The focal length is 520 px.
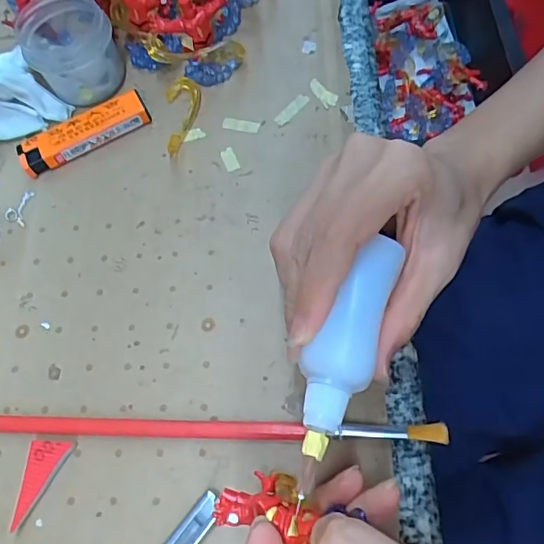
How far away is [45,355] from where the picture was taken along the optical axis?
0.268 m

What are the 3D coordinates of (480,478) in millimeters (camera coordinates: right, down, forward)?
(151, 150, 391)

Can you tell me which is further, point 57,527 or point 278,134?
point 278,134

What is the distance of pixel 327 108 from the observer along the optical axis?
0.309 metres

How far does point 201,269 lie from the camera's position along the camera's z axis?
0.276 meters

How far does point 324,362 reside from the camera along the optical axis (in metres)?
0.197

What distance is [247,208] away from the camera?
0.287 meters

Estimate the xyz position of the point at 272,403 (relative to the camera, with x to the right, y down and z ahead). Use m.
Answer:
(0.000, 0.061, 0.247)

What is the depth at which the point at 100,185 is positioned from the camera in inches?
12.04

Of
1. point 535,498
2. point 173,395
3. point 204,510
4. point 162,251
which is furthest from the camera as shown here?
point 535,498

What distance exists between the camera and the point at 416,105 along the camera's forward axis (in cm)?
56.4

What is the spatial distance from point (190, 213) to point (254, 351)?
0.285 ft

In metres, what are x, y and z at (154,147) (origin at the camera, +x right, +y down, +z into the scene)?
(-0.071, -0.075, 0.311)

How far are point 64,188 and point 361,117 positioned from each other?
183 millimetres

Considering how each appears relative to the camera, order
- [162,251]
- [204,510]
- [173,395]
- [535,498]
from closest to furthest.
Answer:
[204,510] → [173,395] → [162,251] → [535,498]

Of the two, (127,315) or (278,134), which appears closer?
(127,315)

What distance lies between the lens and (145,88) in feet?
1.095

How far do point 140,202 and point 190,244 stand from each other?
0.139 feet

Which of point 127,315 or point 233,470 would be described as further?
point 127,315

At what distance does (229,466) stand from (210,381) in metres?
0.039

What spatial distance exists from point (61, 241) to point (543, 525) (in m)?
0.372

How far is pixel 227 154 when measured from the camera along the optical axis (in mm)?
302

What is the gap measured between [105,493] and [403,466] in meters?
0.135
